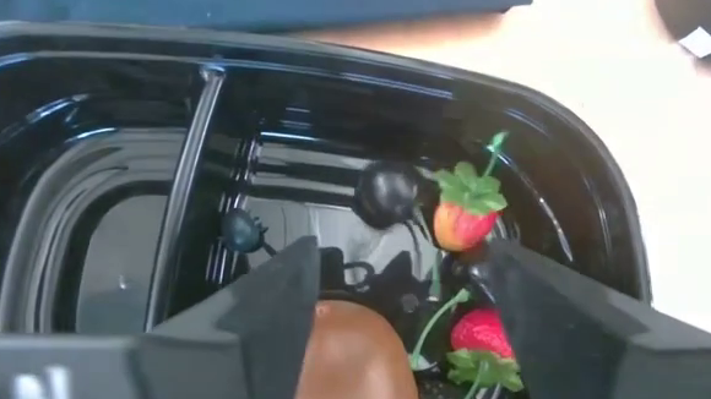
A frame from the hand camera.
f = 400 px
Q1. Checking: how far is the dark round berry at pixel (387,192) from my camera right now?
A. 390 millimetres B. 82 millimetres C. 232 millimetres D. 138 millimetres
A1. D.

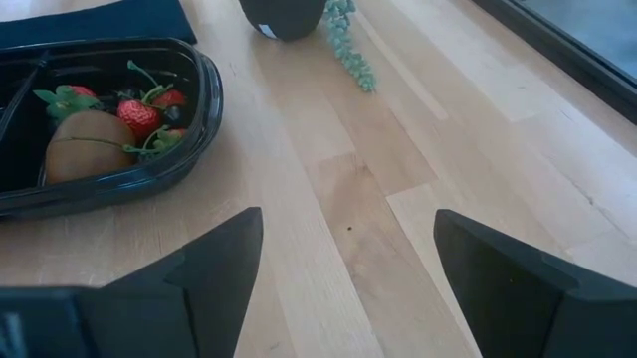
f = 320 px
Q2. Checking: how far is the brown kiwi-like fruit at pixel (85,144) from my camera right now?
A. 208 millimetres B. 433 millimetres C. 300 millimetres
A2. A.

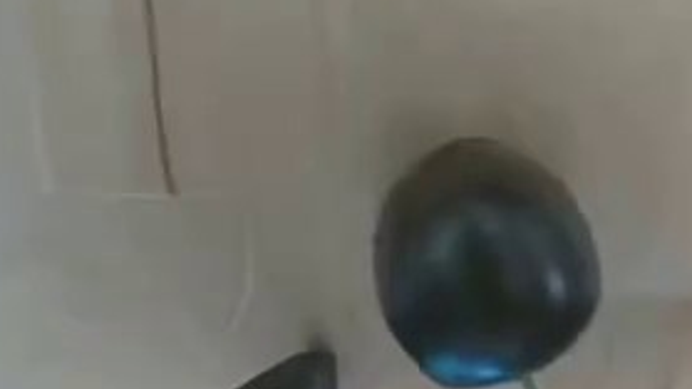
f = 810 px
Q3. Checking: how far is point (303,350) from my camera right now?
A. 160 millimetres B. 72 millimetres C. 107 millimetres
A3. C.

